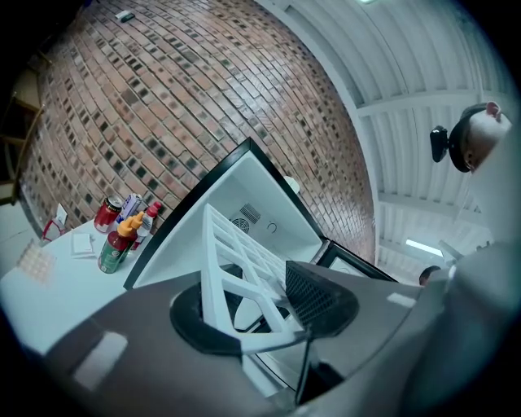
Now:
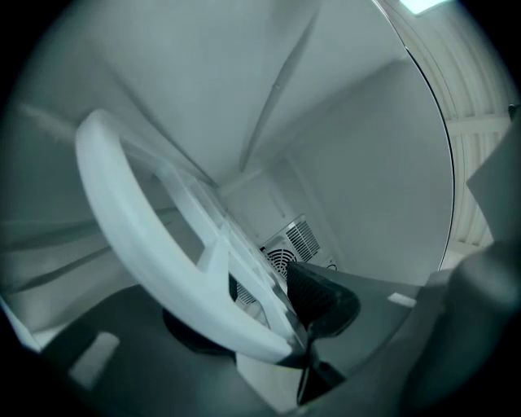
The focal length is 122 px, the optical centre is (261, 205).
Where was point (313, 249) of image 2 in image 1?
[257, 216]
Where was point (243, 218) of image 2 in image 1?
[218, 208]
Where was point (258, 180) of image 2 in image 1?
[220, 190]
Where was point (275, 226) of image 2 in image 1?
[233, 208]
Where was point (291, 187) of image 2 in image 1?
[237, 189]
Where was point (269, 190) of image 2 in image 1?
[226, 193]
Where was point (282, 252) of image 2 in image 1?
[239, 219]
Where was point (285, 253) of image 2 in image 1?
[240, 220]
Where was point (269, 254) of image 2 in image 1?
[233, 222]
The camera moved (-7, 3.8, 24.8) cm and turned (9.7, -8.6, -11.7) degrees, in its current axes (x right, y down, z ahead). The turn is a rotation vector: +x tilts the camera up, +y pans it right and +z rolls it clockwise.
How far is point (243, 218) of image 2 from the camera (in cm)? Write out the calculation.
Match in image 1: (218, 208)
Lens distortion: small
Corrected for the turn = (218, 208) rotated by (-9.7, 8.6, 11.7) degrees = (235, 222)
Shift in x = 235 − 243 = -8 px, too small to triangulate
Estimated depth ≈ 19.8 cm
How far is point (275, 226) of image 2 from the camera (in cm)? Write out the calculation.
Match in image 1: (233, 208)
Lens distortion: small
Corrected for the turn = (233, 208) rotated by (-9.7, 8.6, 11.7) degrees = (249, 225)
Shift in x = 249 − 275 = -26 px
Pixels from centre = 249 − 261 = -12 px
Depth = (focal length × move right − pixels from centre × move ahead) / shift = (122 × (-7) − (-12) × 24.8) / (-26) = (-854 − (-297.6)) / (-26) = -556.4 / (-26) = 21.4 cm
